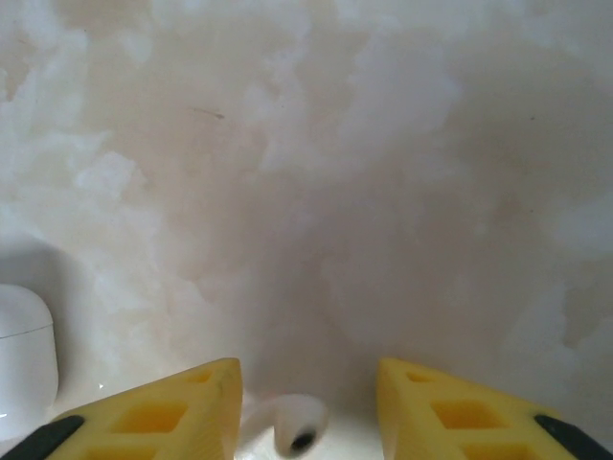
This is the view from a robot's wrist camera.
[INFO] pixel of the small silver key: Not in this picture.
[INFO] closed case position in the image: (24, 349)
